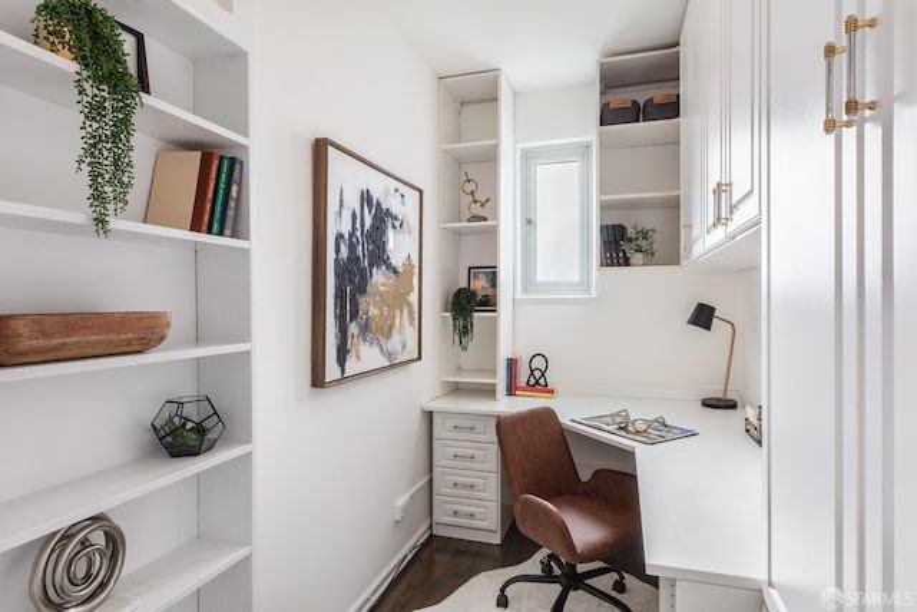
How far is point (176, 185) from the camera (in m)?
1.206
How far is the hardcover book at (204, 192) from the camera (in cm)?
122.1
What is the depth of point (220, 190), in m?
1.252
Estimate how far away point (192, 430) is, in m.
1.239
